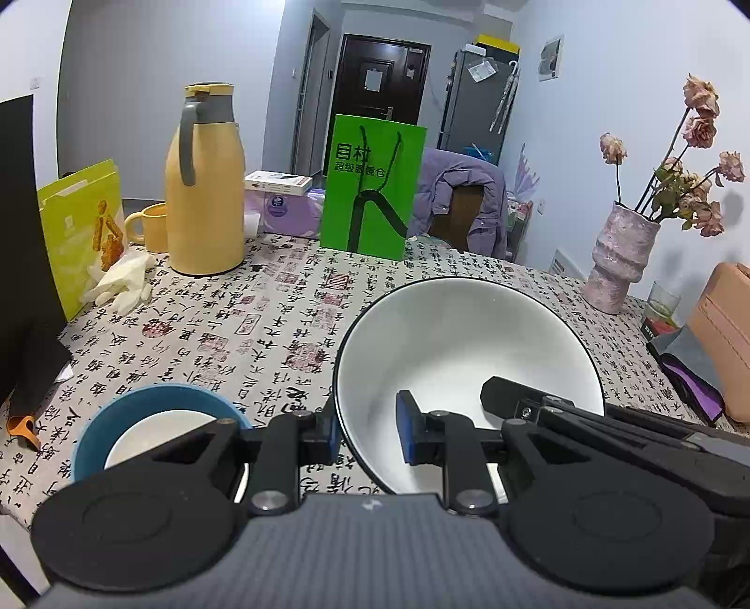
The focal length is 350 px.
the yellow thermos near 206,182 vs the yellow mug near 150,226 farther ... the yellow mug
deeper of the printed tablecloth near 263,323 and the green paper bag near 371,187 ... the green paper bag
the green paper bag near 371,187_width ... 0.176 metres
